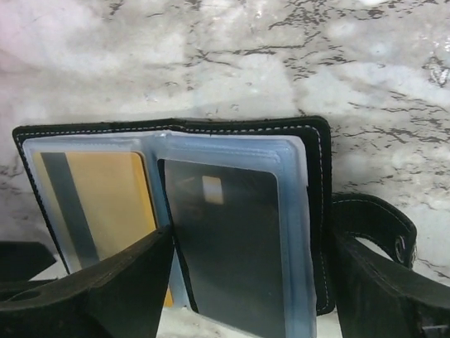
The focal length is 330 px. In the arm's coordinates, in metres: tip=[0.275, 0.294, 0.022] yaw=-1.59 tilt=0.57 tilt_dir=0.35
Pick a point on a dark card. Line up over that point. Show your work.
Dark card: at (223, 208)
Going straight down, the gripper lands at: (251, 236)
Gap right in the picture ≈ -0.007 m
Gap up in the picture ≈ 0.019 m
Picture right, in the arm's axes = (cos(yaw), sin(yaw)) = (cos(-1.59), sin(-1.59)) = (-0.019, -1.000)
Picture up, in the arm's axes = (-sin(yaw), cos(yaw)) = (1.000, -0.019)
Move = gap right × picture right + gap up × picture up = -0.007 × (-0.019, -1.000) + 0.019 × (1.000, -0.019) = (0.019, 0.007) m
Goal = tip + move = (0.275, 0.294) + (0.019, 0.007) = (0.294, 0.301) m
Length of the move = √(0.019² + 0.007²) = 0.02025 m
Already lined up (within 0.02 m)? 0.02025 ≥ 0.02, so no
